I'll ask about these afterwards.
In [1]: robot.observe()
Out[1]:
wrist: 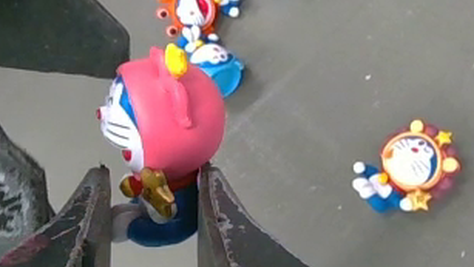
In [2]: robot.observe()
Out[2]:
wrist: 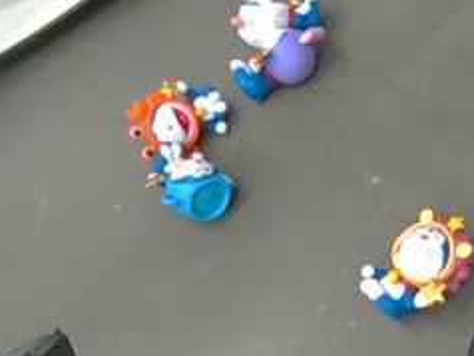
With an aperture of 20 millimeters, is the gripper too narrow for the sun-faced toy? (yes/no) Yes
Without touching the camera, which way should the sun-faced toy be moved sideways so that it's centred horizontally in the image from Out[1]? Left
